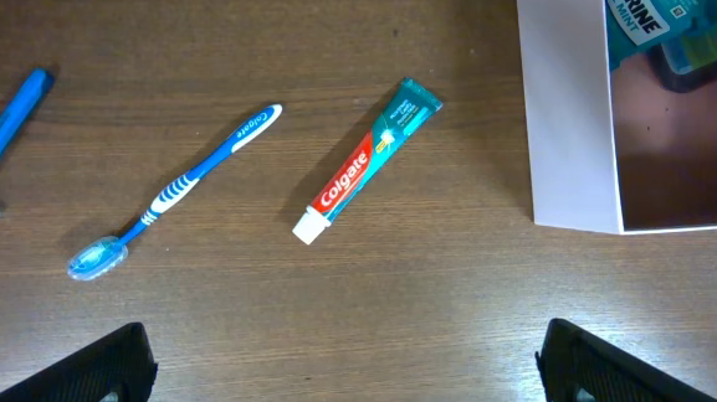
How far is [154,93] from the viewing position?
0.292 m

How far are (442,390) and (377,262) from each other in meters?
0.113

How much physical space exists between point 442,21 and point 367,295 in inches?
8.64

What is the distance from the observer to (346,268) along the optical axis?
1.004 ft

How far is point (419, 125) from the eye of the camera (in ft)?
1.018

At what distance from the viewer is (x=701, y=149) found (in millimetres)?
330

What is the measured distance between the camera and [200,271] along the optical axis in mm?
296

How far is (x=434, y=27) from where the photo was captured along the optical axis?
0.312m

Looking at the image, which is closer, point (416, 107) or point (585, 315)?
point (416, 107)

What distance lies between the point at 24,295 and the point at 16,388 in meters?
0.292

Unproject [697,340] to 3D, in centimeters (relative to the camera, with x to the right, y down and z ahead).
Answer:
(27.8, 11.4, 33.3)

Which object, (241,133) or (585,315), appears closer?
(241,133)

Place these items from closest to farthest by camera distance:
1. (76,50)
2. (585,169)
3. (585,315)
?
1. (585,169)
2. (76,50)
3. (585,315)

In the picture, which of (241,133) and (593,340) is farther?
(241,133)

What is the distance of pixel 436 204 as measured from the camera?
1.024 feet

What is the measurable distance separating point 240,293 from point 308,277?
0.052 meters

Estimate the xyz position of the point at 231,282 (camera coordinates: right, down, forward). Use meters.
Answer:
(-0.094, 0.061, 0.298)

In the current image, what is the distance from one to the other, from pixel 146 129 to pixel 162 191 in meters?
0.049

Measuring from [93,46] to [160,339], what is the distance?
0.724ft

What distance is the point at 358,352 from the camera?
307 mm

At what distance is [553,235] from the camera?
1.055ft

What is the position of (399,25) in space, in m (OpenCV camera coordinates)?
(0.031, -0.135, 0.309)

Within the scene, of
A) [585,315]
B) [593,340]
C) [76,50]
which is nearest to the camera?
[593,340]
